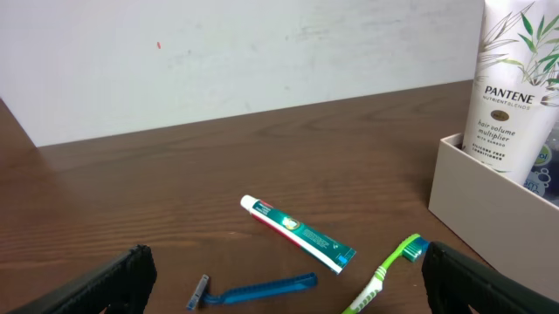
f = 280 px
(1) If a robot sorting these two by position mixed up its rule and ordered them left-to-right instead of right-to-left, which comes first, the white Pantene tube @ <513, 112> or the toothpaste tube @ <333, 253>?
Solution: the toothpaste tube
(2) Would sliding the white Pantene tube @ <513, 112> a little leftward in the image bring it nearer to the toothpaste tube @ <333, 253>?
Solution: yes
